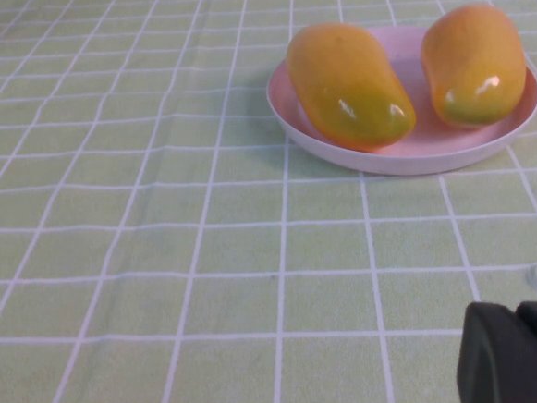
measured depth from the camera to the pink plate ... 0.368 m
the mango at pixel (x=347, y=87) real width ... 0.063 m
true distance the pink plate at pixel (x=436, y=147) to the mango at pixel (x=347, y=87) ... 0.075 m
